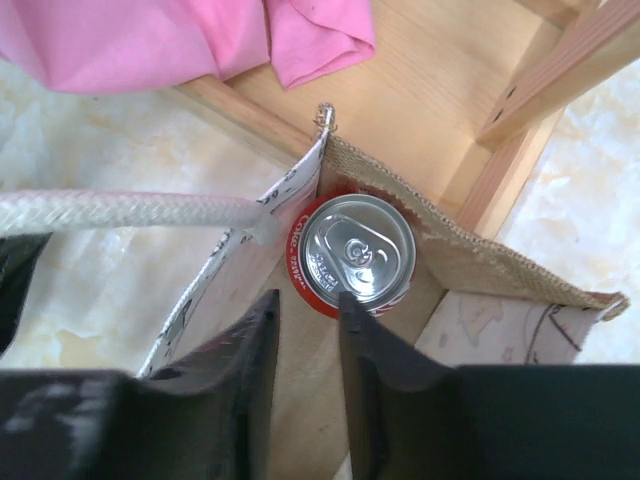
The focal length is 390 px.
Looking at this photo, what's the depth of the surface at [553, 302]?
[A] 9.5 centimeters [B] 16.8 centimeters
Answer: B
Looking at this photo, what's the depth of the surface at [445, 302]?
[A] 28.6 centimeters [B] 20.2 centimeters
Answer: A
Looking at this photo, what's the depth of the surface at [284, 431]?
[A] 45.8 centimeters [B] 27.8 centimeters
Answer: B
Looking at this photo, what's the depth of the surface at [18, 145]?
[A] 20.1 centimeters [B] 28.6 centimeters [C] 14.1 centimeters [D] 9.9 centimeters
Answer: B
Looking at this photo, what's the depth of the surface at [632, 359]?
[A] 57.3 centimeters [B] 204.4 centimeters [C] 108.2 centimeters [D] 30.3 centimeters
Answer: D
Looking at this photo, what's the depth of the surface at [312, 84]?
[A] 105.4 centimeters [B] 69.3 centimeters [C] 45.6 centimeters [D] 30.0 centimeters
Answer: D
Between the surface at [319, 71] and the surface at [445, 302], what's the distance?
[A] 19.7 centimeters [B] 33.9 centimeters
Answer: A
